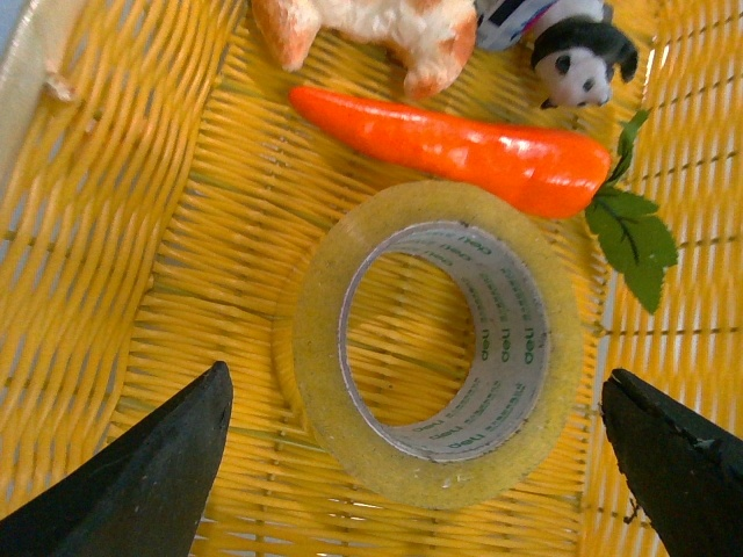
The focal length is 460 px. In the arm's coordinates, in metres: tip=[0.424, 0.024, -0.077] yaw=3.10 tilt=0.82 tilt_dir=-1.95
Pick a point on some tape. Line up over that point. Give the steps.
Tape: pixel (311, 347)
Going straight down, the gripper lands at: (349, 384)
Offset right in the image ≈ -0.012 m
Offset up in the image ≈ 0.010 m
Image right, in the arm's axes = (cos(yaw), sin(yaw)) = (cos(3.10), sin(3.10)) = (-0.999, 0.042)
Image up, in the arm's axes = (-sin(yaw), cos(yaw)) = (-0.042, -0.999)
Move = offset right × image right + offset up × image up = -0.012 × (-0.999, 0.042) + 0.010 × (-0.042, -0.999) = (0.012, -0.010) m
Target = tip + move = (0.424, 0.024) + (0.012, -0.010) = (0.436, 0.014) m
Distance to move = √(0.012² + (-0.010)²) = 0.016 m
Lined up before the move (within 0.02 m)? 0.016 < 0.02, so yes
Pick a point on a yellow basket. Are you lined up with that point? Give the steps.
Yellow basket: pixel (115, 232)
Going straight down, the gripper lands at: (349, 384)
Offset right in the image ≈ -0.074 m
Offset up in the image ≈ 0.046 m
Image right, in the arm's axes = (cos(yaw), sin(yaw)) = (cos(3.10), sin(3.10)) = (-0.999, 0.042)
Image up, in the arm's axes = (-sin(yaw), cos(yaw)) = (-0.042, -0.999)
Move = offset right × image right + offset up × image up = -0.074 × (-0.999, 0.042) + 0.046 × (-0.042, -0.999) = (0.072, -0.049) m
Target = tip + move = (0.424, 0.024) + (0.072, -0.049) = (0.496, -0.025) m
Distance to move = √(0.072² + (-0.049)²) = 0.087 m
Lined up (within 0.02 m)? 0.087 ≥ 0.02, so no
